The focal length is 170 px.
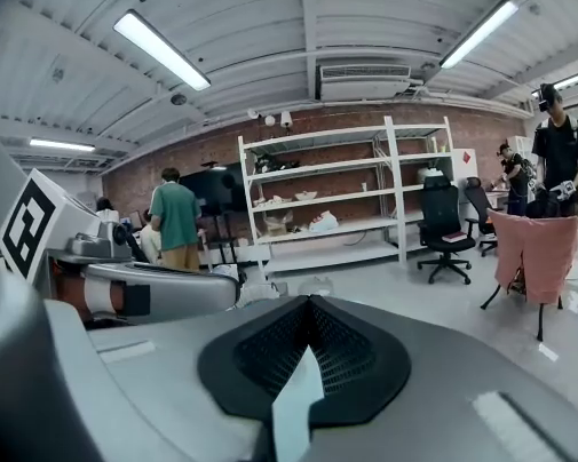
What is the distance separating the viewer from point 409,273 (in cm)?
174.7

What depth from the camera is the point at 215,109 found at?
256.7 centimetres

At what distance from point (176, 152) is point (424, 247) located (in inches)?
182.58

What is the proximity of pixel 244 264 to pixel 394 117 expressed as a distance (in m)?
3.64

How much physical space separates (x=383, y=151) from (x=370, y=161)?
76.9cm

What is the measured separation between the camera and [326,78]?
5.366 feet

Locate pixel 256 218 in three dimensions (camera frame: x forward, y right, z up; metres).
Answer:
(2.768, -0.514, 0.189)

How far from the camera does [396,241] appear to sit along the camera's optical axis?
2.48 m

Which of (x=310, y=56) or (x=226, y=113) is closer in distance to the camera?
(x=310, y=56)

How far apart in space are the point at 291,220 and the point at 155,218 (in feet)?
5.00

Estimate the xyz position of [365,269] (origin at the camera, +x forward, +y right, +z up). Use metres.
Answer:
(2.129, 0.997, -0.522)

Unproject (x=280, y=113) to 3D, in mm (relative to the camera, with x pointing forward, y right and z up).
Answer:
(2445, -173, 1883)

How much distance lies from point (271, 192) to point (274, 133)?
978mm

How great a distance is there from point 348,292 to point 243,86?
310.3 centimetres

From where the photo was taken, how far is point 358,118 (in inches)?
90.06

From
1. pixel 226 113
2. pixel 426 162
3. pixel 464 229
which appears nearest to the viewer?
pixel 464 229

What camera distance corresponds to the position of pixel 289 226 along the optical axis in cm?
246.6

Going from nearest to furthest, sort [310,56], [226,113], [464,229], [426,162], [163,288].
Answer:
[163,288], [310,56], [464,229], [426,162], [226,113]

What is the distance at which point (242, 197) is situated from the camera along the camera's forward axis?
242.6cm

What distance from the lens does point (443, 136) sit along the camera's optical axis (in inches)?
72.73

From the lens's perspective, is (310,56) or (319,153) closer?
(310,56)

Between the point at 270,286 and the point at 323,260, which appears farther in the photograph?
the point at 323,260

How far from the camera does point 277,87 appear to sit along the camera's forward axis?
2171mm
